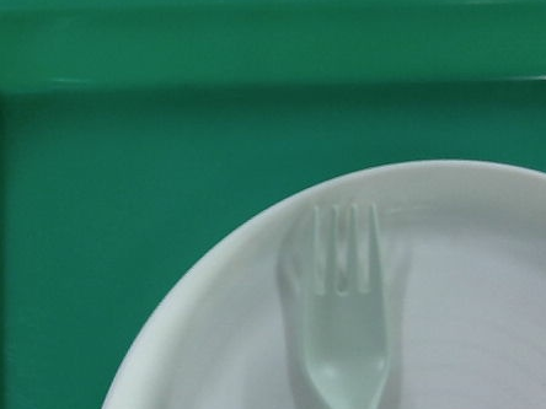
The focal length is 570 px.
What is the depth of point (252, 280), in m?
0.156
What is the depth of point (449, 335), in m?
0.161
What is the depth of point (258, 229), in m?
0.145
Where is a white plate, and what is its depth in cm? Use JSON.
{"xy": [534, 407], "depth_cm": 16.0}
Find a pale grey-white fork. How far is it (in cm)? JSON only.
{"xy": [346, 345], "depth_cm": 15.9}
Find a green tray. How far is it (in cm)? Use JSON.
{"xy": [102, 112], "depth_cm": 16.8}
